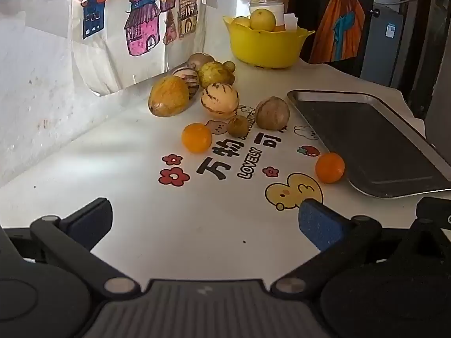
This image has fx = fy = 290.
Based on this photo, what's the distance between the brown fruit seen at column 271, row 111 and the small round fruit seen at column 197, row 135 in centimeters? 11.7 cm
Before I do anything, I need to know how wide the small round fruit seen at column 197, row 135 is. [centimeters] 3.4 cm
gripper aperture needed for the brown fruit seen at column 271, row 111 in centimeters? 4.7 cm
Across, is the tan round fruit seen at column 221, row 99 bigger than 7 cm? no
camera to the brown fruit seen at column 271, row 111 distance pls
[centimeters] 37.9 cm
Estimate the distance from the camera to the yellow bowl. [centimeters] 60.1 cm
For this image, determine the depth of the small round fruit seen at column 197, row 135. [centimeters] 32.0 cm
